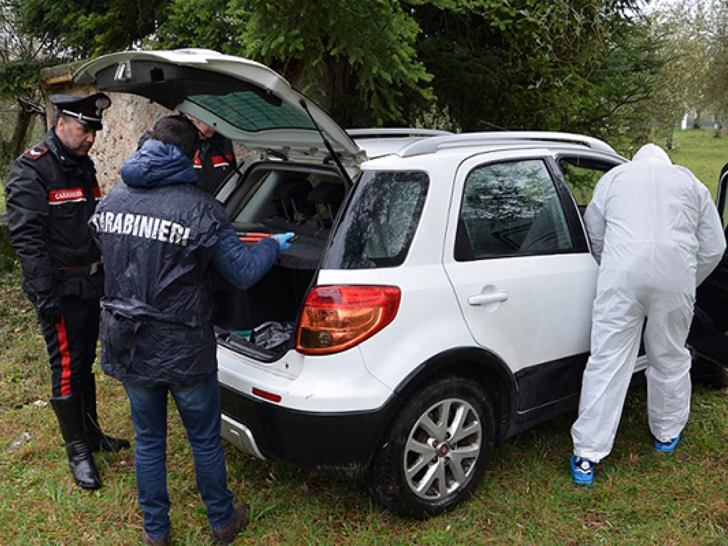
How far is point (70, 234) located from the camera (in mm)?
3537

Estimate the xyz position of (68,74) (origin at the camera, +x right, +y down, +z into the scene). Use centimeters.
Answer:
(-326, -220, 745)

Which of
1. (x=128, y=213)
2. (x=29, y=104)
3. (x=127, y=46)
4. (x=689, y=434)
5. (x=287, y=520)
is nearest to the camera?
(x=128, y=213)

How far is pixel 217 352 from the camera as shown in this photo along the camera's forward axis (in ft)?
10.7

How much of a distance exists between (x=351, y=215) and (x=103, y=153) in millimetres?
5153

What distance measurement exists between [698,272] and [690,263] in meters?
0.28

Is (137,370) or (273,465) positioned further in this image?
(273,465)

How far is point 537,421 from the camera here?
3446 millimetres

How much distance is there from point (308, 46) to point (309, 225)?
1.96 m

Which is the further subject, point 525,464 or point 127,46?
point 127,46

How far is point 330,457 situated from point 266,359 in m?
0.53

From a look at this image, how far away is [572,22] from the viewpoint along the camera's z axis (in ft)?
16.9

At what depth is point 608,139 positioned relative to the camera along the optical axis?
7.15 m

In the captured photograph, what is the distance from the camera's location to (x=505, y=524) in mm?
3110

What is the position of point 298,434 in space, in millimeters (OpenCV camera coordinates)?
(-274, 673, 2763)

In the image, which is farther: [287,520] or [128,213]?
[287,520]

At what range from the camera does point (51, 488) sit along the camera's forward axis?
3542 millimetres

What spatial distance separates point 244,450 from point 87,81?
6.45 feet

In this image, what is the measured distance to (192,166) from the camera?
2.80 meters

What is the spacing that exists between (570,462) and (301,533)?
1483mm

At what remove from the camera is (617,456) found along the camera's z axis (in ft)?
12.2

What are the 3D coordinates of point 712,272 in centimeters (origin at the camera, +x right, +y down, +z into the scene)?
(213, 0, 392)

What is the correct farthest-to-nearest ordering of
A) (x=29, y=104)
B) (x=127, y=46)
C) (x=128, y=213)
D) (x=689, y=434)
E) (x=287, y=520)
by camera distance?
(x=29, y=104) > (x=127, y=46) > (x=689, y=434) > (x=287, y=520) > (x=128, y=213)
